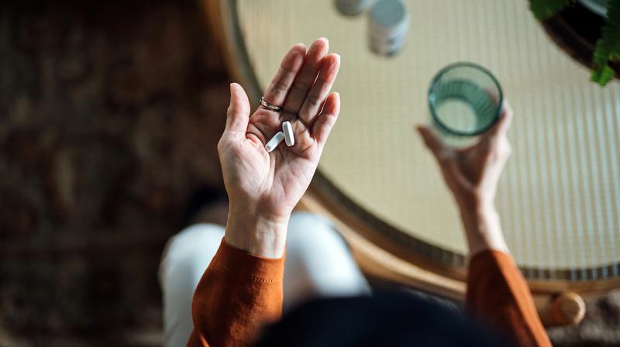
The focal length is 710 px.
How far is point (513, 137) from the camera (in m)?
0.801
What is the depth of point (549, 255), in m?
0.783
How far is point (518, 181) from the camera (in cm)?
79.6
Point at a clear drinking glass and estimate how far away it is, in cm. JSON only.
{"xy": [464, 102], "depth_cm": 77.2}
